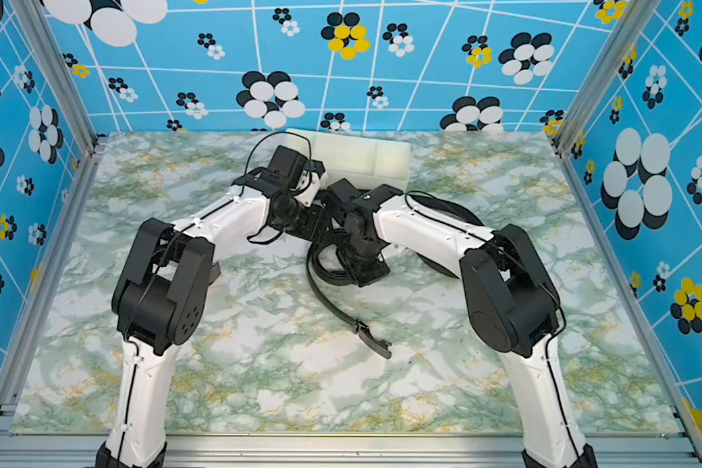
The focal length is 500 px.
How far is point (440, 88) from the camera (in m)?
1.16
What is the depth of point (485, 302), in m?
0.57
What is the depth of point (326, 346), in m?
0.91
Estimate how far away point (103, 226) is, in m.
1.07
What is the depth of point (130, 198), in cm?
112.2
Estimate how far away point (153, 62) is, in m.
1.09
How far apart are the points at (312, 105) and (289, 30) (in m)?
0.21
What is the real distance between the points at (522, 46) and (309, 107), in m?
0.49
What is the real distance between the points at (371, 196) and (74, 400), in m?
0.61
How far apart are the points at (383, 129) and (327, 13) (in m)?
0.35
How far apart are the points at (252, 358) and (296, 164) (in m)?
0.36
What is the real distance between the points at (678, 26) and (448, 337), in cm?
70.2
